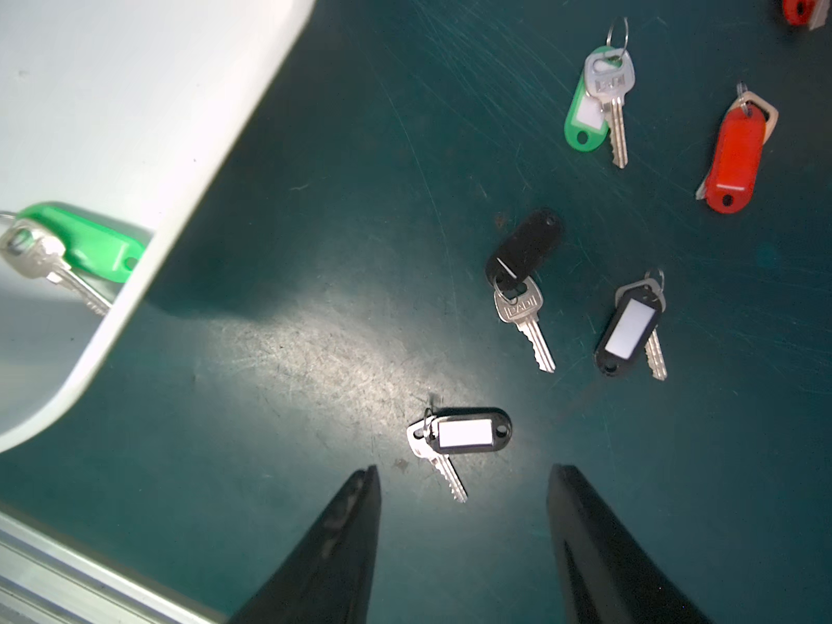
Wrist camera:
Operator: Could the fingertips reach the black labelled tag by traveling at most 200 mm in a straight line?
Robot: Yes.
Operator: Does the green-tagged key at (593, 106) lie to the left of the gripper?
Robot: No.
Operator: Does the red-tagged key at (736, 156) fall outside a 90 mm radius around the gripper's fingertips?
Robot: Yes.
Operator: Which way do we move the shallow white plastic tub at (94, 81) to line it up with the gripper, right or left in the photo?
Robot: Right.
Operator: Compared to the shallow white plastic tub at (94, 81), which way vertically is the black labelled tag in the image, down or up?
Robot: Down.
